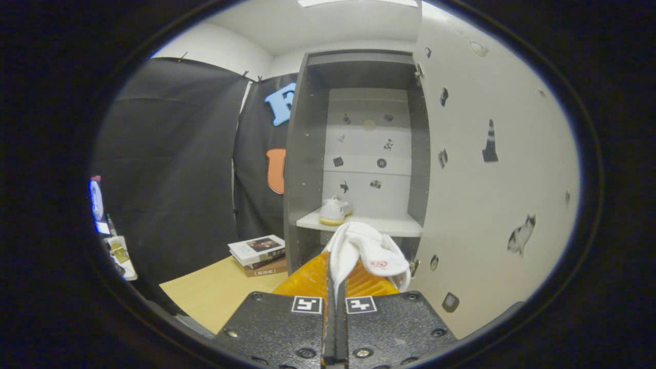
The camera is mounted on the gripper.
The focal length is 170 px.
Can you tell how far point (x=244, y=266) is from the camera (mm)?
554 mm
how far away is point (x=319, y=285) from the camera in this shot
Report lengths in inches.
3.6 in
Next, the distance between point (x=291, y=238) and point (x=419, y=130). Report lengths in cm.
54.1 cm
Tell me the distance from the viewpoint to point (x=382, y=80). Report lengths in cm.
49.6 cm
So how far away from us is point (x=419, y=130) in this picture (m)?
0.457 m
